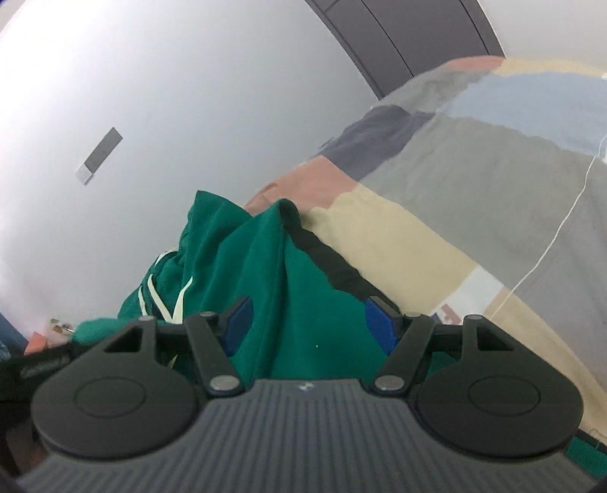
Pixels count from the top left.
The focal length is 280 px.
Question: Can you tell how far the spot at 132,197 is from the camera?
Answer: 1283 millimetres, roughly.

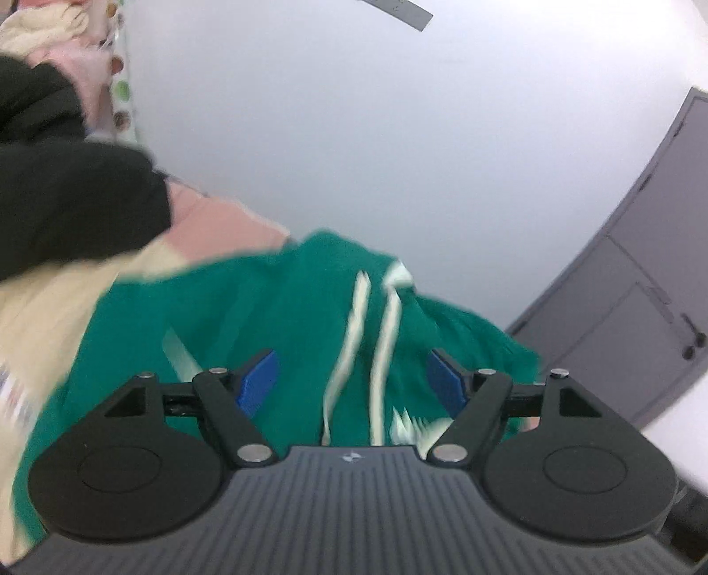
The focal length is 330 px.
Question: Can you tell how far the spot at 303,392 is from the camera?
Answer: 276 millimetres, roughly.

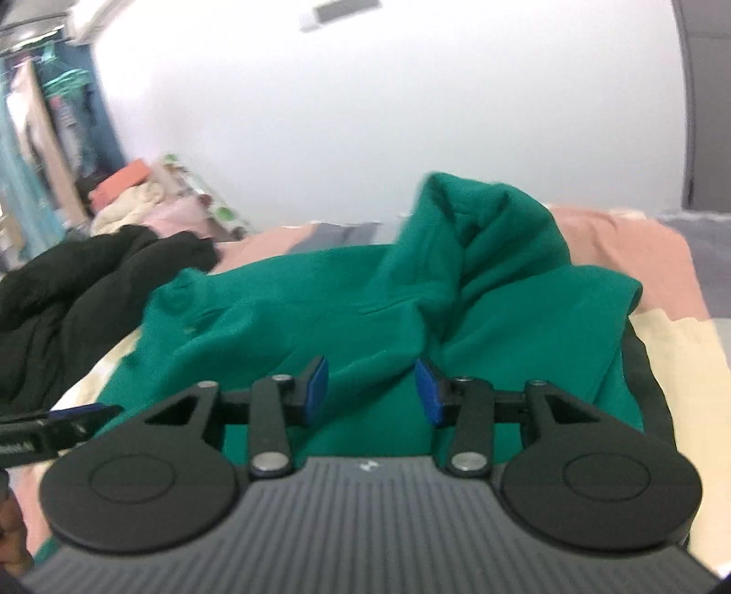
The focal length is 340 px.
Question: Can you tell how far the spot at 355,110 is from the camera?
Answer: 1282 millimetres, roughly.

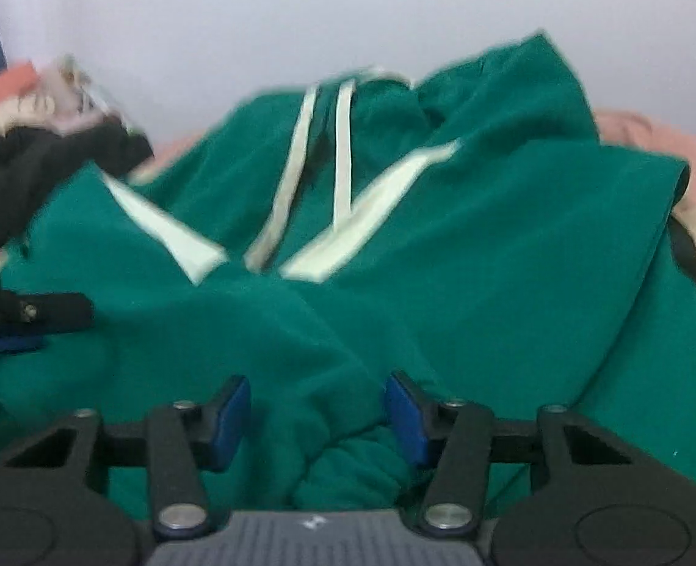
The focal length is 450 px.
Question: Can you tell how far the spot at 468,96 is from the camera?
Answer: 350 millimetres, roughly.

